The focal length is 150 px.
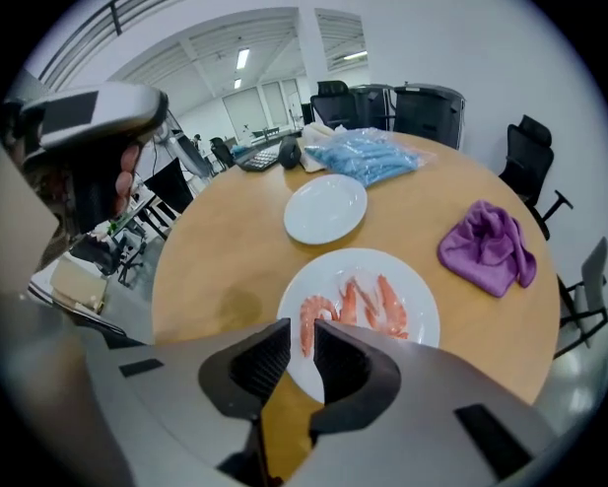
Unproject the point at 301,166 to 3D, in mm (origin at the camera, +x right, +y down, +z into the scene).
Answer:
(-8, -210, 378)

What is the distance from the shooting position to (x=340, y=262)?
0.525 feet

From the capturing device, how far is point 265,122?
4381 mm

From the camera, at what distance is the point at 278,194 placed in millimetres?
301

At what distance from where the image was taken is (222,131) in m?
3.95

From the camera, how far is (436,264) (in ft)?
0.46

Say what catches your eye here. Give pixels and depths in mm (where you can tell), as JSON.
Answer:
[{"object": "purple cloth", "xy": [488, 245]}, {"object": "round white plate", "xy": [362, 264], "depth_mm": 154}, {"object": "empty plate", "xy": [325, 211], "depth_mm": 227}, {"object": "blue bag", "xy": [371, 152], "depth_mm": 276}]

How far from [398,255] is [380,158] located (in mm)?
219

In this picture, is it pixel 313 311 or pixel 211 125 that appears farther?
pixel 211 125

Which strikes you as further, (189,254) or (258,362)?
(189,254)

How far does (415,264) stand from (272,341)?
16.8 cm

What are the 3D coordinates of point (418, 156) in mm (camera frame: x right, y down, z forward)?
(263, -204, 266)

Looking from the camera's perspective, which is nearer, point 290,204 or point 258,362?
point 258,362

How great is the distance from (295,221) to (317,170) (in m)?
0.18

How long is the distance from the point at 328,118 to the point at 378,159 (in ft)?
4.69

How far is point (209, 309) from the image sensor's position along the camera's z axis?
0.16 m

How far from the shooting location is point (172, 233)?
12.36 inches

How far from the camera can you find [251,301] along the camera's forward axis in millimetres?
162
